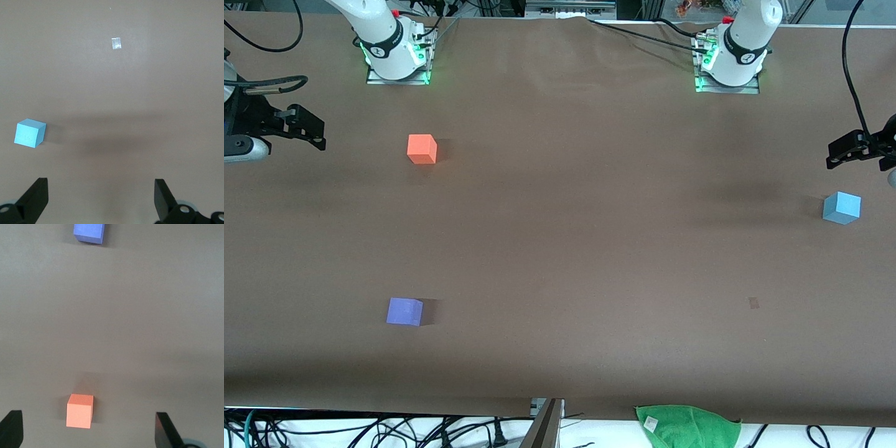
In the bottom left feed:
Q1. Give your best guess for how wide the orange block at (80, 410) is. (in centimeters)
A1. About 6.6 cm

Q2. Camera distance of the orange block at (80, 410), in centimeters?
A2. About 56.1 cm

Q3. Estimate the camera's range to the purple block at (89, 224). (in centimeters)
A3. About 48.2 cm

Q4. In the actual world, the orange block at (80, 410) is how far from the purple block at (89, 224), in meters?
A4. About 0.432 m

